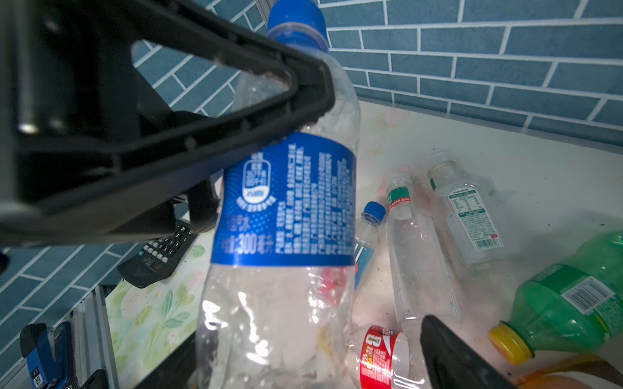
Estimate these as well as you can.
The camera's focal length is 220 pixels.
Prompt: Against the blue label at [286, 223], is the green bottle positioned right or left in this shot?
Response: right

Prompt: Keeping the yellow cap at [509, 343] where it is, which way must the blue label be moved to reach it, right or left?
Response: right

Prompt: Quick one: is the green bottle closer to the lens than the blue label, or farther?
Response: farther

